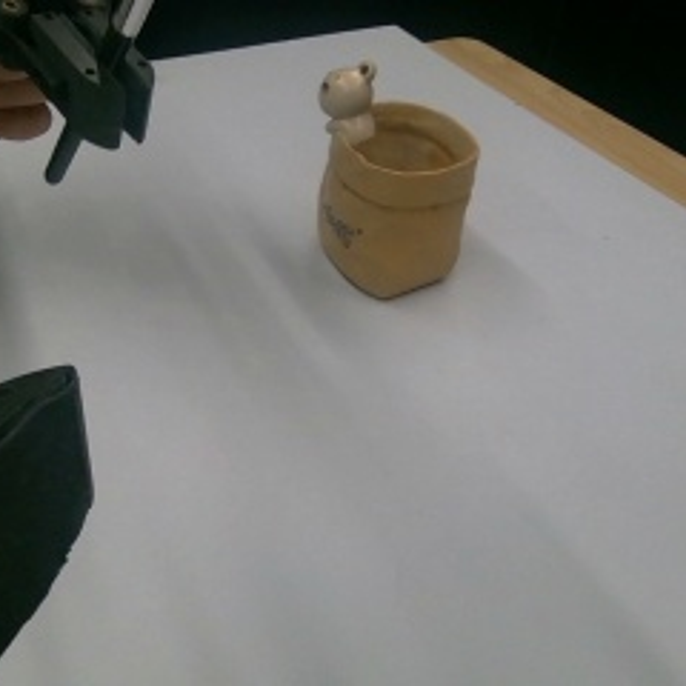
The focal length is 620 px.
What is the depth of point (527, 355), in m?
0.31
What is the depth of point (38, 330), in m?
0.31
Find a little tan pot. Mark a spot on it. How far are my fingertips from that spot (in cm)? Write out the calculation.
Where the fingertips would meet: at (382, 378), depth ≈ 11.2 cm
Little tan pot: at (398, 178), depth ≈ 28.6 cm
Forward = object depth − fingertip depth = 28.6 − 11.2 = 17.4 cm
Right of the fingertips ≈ 2.1 cm
Down from the fingertips ≈ -8.2 cm
Distance = √(forward² + right² + down²) = √(17.4² + 2.1² + (-8.2)²) = 19.3 cm
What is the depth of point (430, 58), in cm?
58.4
